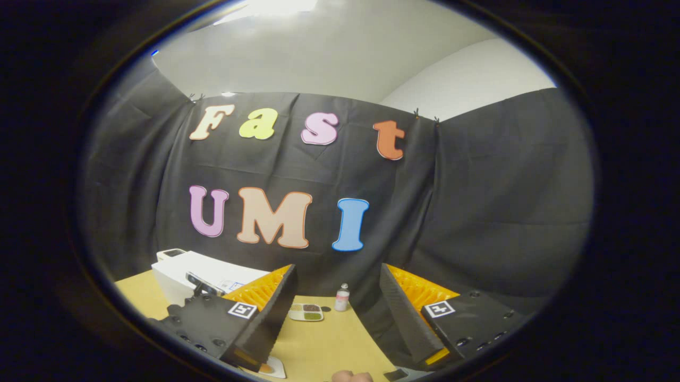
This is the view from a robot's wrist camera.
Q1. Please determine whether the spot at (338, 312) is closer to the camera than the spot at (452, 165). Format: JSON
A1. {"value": true}

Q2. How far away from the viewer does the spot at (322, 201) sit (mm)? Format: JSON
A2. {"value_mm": 878}

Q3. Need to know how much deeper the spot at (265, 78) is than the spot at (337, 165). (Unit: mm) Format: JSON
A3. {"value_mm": 662}

